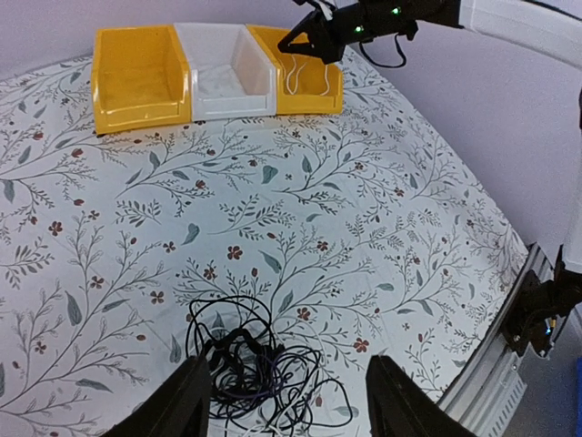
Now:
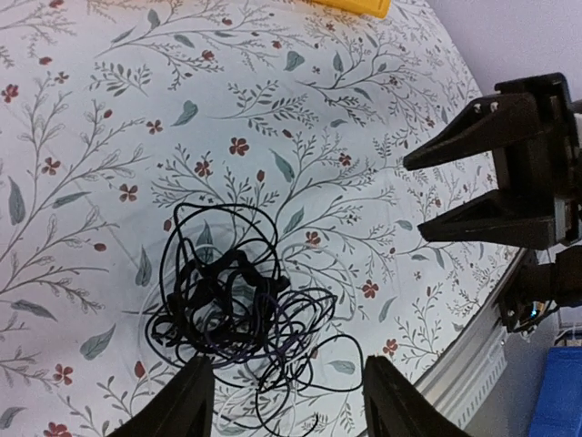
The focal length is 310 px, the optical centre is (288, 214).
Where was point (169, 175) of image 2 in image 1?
[185, 281]
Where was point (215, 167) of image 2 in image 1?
[219, 271]
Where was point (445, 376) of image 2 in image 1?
[455, 408]
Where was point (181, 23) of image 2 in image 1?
[176, 160]
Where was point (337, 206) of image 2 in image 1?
[321, 284]
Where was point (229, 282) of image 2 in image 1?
[236, 350]
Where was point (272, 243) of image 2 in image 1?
[268, 322]
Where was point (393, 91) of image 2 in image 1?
[359, 175]
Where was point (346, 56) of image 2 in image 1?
[312, 157]
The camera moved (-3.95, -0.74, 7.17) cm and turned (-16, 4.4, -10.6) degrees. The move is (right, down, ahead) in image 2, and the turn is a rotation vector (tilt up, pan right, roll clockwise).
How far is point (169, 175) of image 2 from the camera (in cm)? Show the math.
Same point in image 1: (185, 281)
Lens distortion: too large to triangulate
Depth by eye ≈ 21.1 cm
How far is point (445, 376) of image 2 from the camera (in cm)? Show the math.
Same point in image 1: (455, 408)
Lens distortion: too large to triangulate
Depth by eye ≈ 29.4 cm
